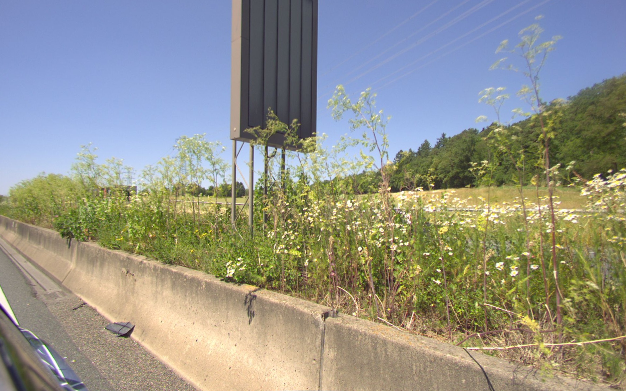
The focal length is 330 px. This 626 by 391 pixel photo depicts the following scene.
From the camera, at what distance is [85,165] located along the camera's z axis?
6336 mm

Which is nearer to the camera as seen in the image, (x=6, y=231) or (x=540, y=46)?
(x=540, y=46)

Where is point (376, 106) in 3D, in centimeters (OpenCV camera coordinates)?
(59, -74, 280)

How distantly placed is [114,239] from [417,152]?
4126 millimetres

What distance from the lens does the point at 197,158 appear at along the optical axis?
4.75 m

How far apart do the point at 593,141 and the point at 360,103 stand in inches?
2404

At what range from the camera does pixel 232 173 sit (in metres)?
4.72

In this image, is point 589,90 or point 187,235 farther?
point 187,235

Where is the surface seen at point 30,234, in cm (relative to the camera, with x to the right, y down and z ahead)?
(-800, 113, 939)

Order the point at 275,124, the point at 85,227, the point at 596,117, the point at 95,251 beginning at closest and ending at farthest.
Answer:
the point at 275,124, the point at 95,251, the point at 85,227, the point at 596,117

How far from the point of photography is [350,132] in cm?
310

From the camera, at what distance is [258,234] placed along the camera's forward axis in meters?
4.51

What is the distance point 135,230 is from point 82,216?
228cm

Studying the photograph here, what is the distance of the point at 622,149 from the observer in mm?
44270

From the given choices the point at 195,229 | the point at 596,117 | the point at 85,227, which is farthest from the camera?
the point at 596,117

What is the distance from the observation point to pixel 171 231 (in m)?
4.40

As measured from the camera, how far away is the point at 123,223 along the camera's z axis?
5.06 meters

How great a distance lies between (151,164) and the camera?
4.49m

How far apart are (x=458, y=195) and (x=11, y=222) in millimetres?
16845

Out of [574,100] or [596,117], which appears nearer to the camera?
[574,100]

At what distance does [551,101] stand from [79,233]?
6892mm

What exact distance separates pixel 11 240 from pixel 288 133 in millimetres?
13219

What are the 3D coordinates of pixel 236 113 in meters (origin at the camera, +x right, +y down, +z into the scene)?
(-0.75, -0.82, 3.39)
